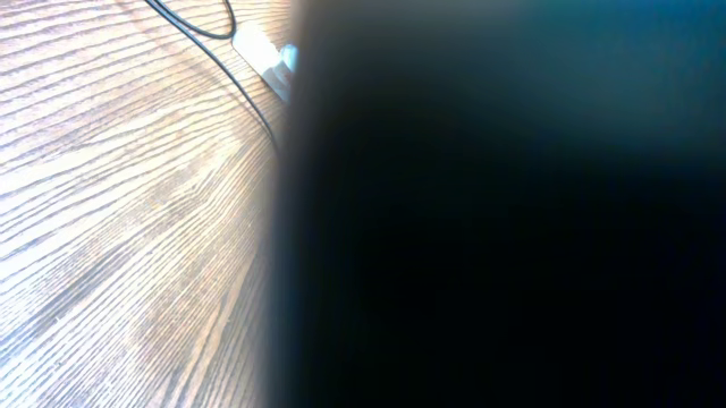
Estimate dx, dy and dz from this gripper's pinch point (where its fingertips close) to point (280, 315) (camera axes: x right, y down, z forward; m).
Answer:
(-0.084, 0.079, 0.281)

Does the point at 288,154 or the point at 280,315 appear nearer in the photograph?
the point at 280,315

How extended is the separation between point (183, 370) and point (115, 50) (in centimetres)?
28.0

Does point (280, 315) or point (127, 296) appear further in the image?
point (280, 315)

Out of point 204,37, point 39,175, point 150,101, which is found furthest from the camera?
point 204,37

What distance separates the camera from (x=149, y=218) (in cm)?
29.2

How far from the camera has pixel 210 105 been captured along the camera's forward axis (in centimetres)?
41.1

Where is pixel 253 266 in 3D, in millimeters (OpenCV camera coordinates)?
(-112, 63, 373)

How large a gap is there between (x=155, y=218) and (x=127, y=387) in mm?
125

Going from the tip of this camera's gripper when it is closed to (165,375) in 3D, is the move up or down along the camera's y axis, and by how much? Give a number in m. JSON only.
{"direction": "down", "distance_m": 0.086}

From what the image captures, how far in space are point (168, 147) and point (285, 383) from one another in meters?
0.246

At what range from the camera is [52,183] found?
0.241m

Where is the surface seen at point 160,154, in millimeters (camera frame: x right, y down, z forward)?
(-181, -45, 326)

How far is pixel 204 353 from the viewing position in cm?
29.0

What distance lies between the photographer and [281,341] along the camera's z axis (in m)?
0.364

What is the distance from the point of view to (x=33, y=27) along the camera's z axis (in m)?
0.270

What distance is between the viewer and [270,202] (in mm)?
440

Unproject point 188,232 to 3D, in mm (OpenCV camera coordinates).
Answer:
(-153, 24, 321)

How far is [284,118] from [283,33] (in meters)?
0.219

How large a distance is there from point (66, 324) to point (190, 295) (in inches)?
3.47

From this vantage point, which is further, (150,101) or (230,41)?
(230,41)

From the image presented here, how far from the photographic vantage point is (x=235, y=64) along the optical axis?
48.7cm

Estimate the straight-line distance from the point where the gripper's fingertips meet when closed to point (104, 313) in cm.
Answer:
22.3

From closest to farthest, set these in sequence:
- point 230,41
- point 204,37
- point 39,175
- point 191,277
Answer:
1. point 39,175
2. point 191,277
3. point 204,37
4. point 230,41

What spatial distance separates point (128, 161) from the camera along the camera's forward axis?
29.6 centimetres

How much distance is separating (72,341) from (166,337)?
0.060 m
